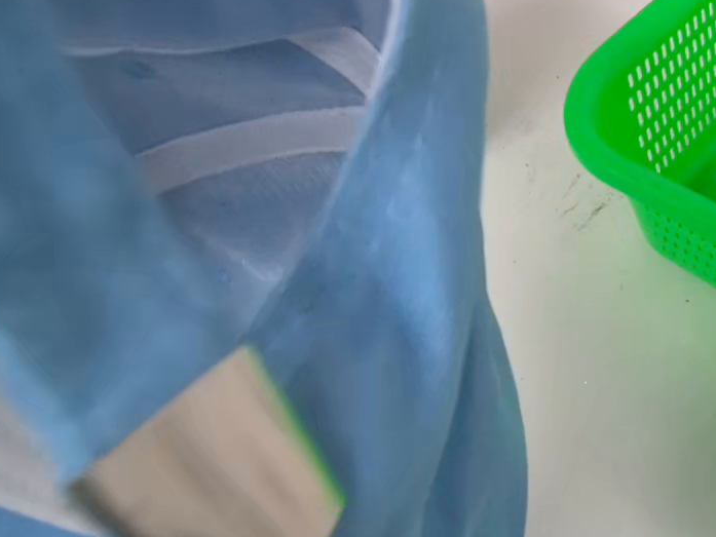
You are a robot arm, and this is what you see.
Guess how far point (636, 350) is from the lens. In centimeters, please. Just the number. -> 35.8
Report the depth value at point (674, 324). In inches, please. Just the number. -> 14.1
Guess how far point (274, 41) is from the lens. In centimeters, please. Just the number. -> 14.1
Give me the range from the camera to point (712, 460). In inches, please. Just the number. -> 12.0
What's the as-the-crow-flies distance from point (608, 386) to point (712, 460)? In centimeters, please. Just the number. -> 6.7
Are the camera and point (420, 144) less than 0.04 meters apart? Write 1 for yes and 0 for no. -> 0
